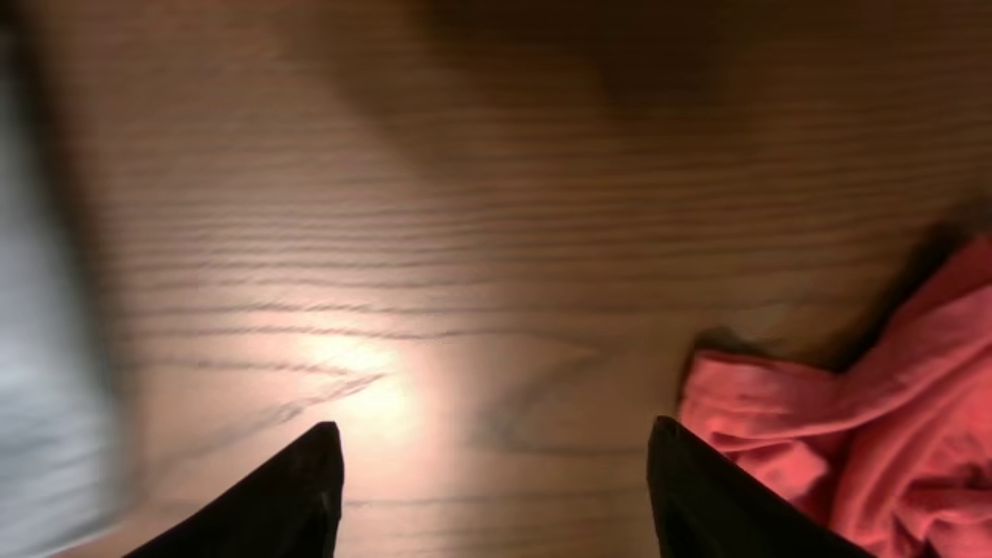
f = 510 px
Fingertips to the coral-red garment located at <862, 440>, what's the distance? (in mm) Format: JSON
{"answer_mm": 196}
